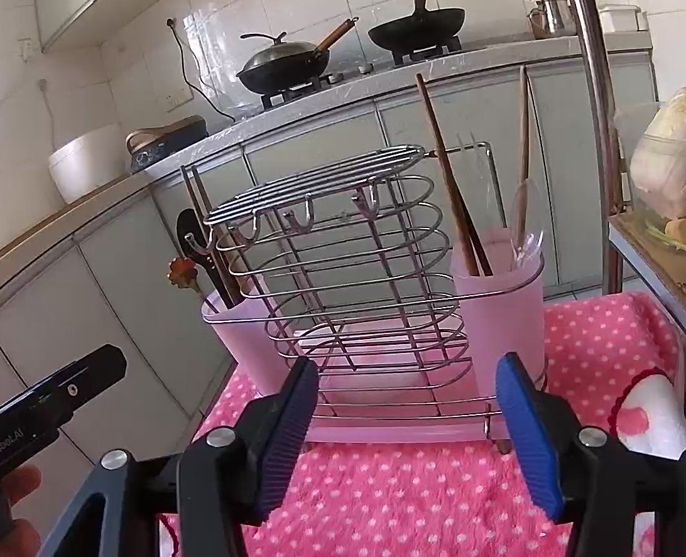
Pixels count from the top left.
Input: Estimate how far from the lens the point at (580, 260) is. Report lengths in centimeters. Roughly is fine.
Output: 101 centimeters
Input: Estimate how far from the lens the Chinese cabbage seen at (685, 159) is. Report lengths in centimeters. Roughly is fine.
Output: 28 centimeters
Input: Estimate how far from the lens the point at (166, 365) is. Report lengths in centimeters. Roughly is fine.
Output: 109 centimeters
Input: Estimate how far from the lens the point at (506, 544) is. Report lengths in centimeters. Roughly is fine.
Output: 21 centimeters
Input: Estimate how far from the lens the point at (203, 390) is. Report lengths in centimeters. Roughly is fine.
Output: 123 centimeters
Input: Estimate how far from the lens the point at (378, 170) is. Report lengths in centimeters. Roughly is fine.
Output: 20 centimeters
Input: how far between the point at (580, 260) and the point at (491, 345)
Report lengths in centimeters. Roughly is fine.
Output: 99 centimeters
Input: From the camera's point of view, is the point at (491, 345) or the point at (519, 398) farther away?
Output: the point at (491, 345)
